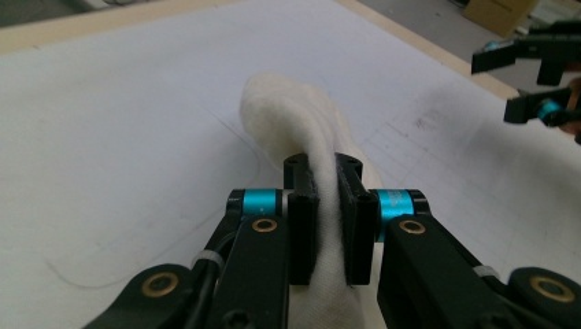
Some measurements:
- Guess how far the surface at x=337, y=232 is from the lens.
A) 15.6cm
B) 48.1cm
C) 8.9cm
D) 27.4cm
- C
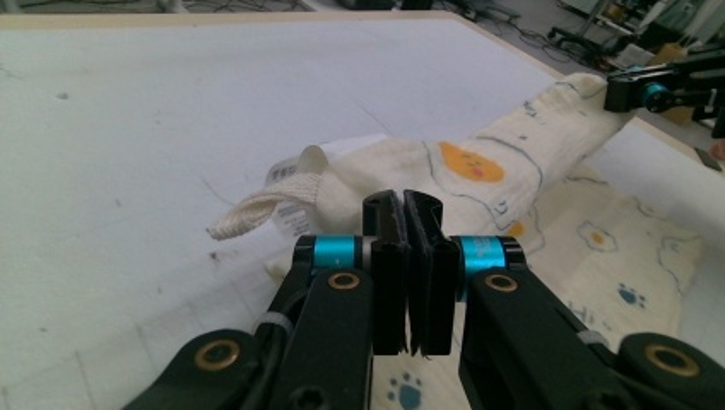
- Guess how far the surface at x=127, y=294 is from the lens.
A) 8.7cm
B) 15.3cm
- B
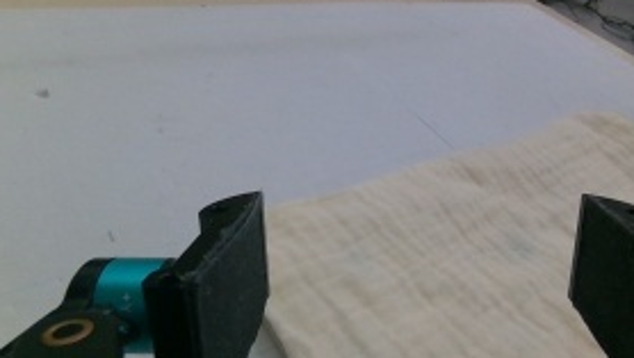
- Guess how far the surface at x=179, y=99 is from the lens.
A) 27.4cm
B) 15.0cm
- A
